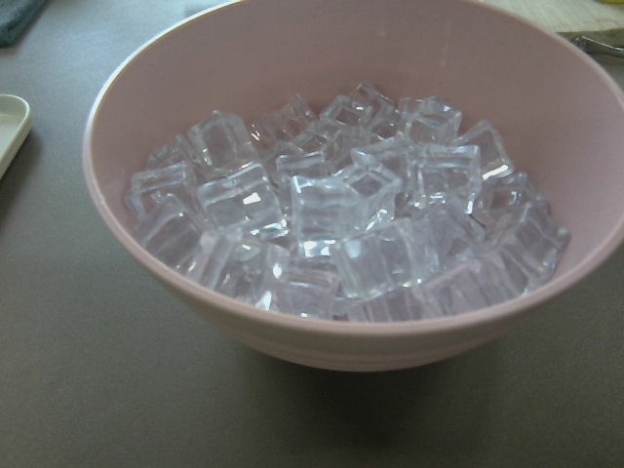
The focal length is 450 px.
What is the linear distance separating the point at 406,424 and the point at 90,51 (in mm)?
392

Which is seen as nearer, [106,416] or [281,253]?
[281,253]

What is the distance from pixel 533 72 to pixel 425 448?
168mm

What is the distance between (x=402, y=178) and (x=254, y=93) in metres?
0.090

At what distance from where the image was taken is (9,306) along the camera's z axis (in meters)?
0.232

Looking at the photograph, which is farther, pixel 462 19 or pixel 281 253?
pixel 462 19

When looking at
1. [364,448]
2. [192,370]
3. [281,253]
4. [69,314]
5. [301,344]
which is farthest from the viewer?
[69,314]

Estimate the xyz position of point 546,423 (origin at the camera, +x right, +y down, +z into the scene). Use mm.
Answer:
(97, 78, 188)

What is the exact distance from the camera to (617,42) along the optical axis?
367 mm

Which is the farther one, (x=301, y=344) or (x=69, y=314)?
(x=69, y=314)

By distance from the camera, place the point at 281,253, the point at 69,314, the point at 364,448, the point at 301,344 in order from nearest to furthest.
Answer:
the point at 301,344 → the point at 281,253 → the point at 364,448 → the point at 69,314

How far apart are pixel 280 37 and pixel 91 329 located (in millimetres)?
172

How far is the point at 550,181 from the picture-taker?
19.4 cm

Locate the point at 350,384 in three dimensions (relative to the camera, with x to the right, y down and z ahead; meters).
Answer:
(0.017, 0.065, 0.201)

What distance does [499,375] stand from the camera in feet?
0.661

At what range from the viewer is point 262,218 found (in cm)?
18.2

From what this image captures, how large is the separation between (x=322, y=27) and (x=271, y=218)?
10.9cm

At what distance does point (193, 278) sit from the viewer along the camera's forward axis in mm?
154

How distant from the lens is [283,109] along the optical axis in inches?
9.28

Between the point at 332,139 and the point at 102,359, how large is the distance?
0.152 meters

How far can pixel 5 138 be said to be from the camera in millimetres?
314

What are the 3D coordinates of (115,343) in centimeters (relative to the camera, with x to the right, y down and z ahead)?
(-9.4, 5.1, 21.7)

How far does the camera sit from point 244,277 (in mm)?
155
